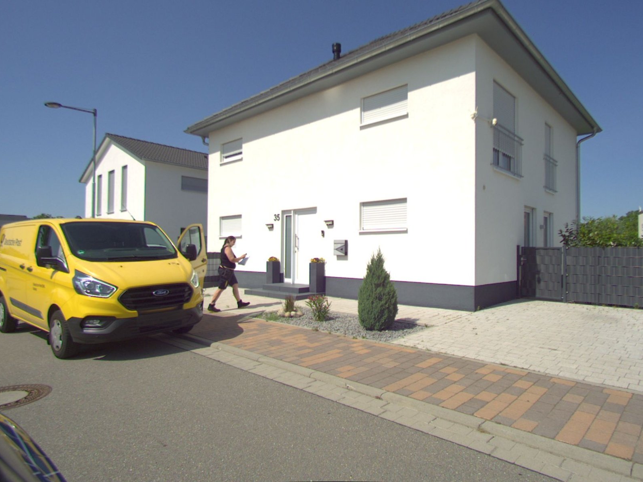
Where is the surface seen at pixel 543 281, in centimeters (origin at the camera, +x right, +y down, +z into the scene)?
(531, 94, 937)

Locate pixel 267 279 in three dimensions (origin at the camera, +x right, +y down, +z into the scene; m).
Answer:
(-1.63, 1.15, 12.30)

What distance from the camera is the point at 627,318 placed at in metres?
7.03

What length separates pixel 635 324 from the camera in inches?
259

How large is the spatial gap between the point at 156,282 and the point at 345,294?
5710mm

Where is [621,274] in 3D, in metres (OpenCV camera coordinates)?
(6.38, 0.70, 8.29)

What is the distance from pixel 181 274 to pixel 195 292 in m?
0.33

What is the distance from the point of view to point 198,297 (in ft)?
20.6

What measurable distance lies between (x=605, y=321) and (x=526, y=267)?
9.68 feet

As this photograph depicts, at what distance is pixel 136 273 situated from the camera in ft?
18.5

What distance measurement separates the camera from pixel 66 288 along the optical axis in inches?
213

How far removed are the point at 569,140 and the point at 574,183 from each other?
1.53 meters

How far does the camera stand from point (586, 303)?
8765 mm

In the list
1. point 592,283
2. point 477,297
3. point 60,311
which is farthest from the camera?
point 592,283

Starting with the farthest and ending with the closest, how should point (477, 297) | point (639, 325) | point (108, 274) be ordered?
point (477, 297) > point (639, 325) > point (108, 274)

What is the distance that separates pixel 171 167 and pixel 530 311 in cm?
1779

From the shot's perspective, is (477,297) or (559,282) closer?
(477,297)

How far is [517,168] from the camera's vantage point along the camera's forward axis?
32.7 ft

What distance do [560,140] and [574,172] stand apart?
2037 millimetres

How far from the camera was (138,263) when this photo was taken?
19.3 ft

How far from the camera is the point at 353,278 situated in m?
10.3

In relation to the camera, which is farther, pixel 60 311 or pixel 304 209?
pixel 304 209

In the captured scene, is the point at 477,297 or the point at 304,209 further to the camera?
the point at 304,209
